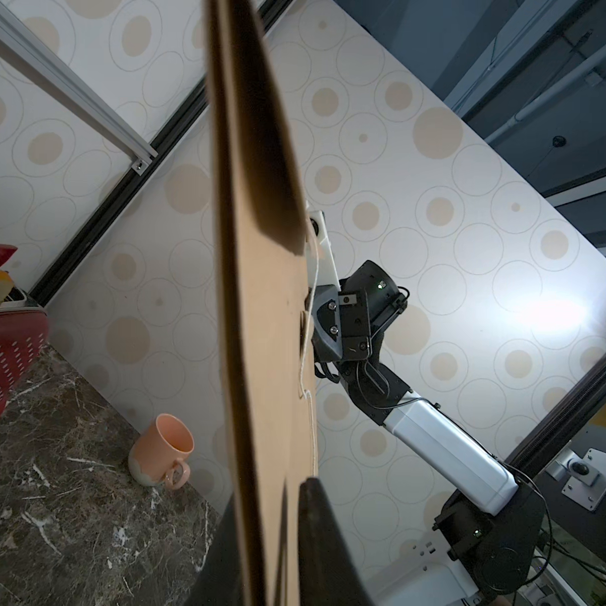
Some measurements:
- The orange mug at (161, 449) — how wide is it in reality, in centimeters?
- 10.4 cm
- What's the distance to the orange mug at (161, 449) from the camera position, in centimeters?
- 59.9 cm
